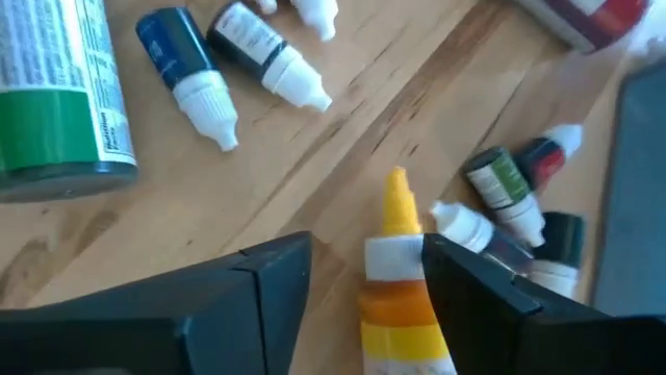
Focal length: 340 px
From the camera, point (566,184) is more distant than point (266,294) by 4.2 inches.
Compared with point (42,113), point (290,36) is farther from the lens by 2.0 inches.
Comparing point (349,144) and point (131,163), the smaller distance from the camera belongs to point (131,163).
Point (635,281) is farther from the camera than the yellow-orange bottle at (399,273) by 1.6 inches.
